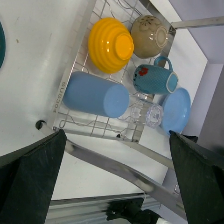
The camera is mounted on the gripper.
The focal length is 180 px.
1. The teal-and-white mug located at (155, 79) width? Round it. Reply in plain English.
In reality, the teal-and-white mug located at (155, 79) is 11 cm wide.
2. The yellow-orange bowl located at (111, 44) width? Round it. Reply in plain English.
In reality, the yellow-orange bowl located at (111, 44) is 11 cm wide.
